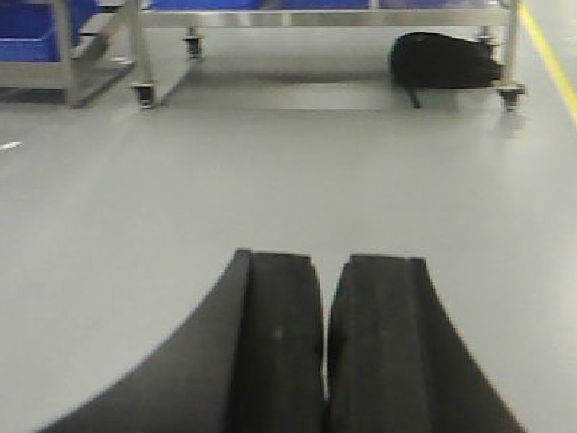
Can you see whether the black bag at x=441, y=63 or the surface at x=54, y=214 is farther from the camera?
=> The black bag at x=441, y=63 is deeper.
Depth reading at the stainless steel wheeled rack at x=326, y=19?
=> Around 263 cm.
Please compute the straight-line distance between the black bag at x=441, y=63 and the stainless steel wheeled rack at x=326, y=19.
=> Best guess: 58 cm.
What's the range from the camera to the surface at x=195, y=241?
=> I'd say 196 cm.
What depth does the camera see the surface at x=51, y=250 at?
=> 196 cm or so.
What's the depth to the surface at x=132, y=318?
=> Depth: 167 cm.
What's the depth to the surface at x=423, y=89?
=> About 295 cm from the camera.
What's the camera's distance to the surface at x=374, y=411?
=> I'd say 8 cm.
